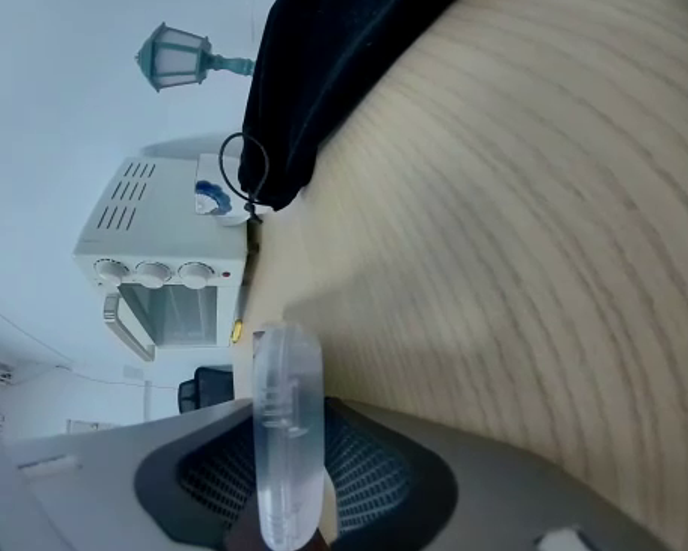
The range from the camera to the spot at pixel (113,319) is 0.227 m.
Going straight from the spot at pixel (146,246) to the spot at pixel (113,319) covers 0.134 m.
The offset in depth of the spot at pixel (95,353) relative to the spot at pixel (139,143) is 0.631 m.
